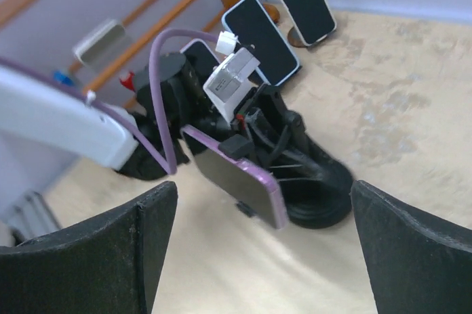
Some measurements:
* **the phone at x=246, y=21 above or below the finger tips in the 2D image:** above
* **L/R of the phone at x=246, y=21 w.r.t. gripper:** left
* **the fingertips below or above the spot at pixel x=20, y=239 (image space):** above
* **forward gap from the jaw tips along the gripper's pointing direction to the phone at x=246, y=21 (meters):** 0.409
